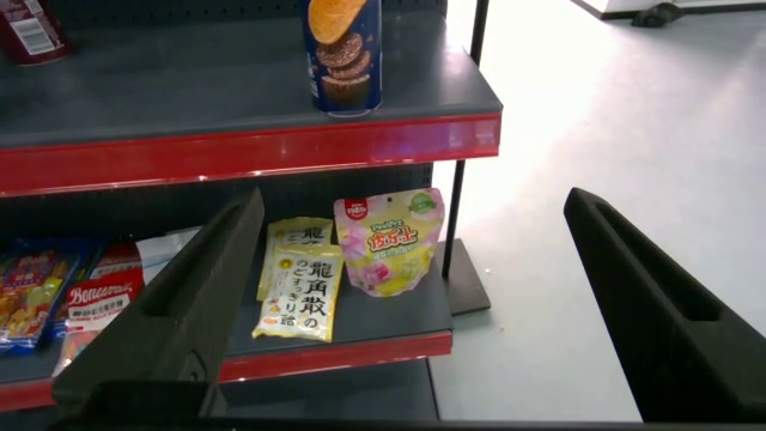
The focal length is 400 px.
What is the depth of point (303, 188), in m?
0.793
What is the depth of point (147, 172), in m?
0.348
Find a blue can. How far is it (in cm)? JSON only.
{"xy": [341, 22], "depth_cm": 29.7}
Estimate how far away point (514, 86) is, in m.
2.203
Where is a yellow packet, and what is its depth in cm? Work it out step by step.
Position in the image: (299, 304)
Edges: (271, 287), (337, 297)
Span in pixels = √((337 - 271)² + (297 - 287)²) = 67 px
Real span ≈ 12.0 cm
Distance = focal length × real span / span in pixels = 400 × 12.0 / 67 = 71.6 cm
